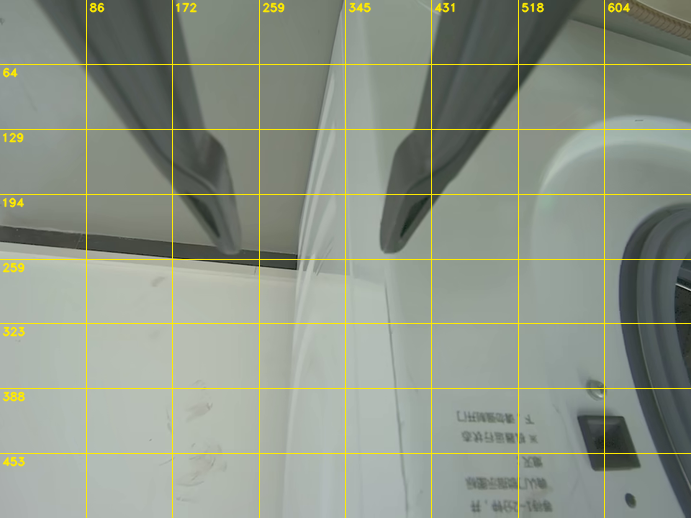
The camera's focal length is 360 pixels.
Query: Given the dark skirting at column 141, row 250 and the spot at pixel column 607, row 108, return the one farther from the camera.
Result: dark skirting at column 141, row 250
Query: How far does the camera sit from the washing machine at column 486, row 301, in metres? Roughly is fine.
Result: 0.16
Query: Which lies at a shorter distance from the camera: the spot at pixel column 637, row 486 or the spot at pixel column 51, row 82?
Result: spot at pixel column 637, row 486
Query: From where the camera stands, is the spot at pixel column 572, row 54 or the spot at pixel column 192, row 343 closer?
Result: spot at pixel column 572, row 54
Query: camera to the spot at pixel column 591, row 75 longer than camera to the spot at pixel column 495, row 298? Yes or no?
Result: yes
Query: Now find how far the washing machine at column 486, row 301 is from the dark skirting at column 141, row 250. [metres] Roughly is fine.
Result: 0.81
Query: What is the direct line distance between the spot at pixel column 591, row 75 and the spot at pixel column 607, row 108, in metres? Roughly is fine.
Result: 0.06
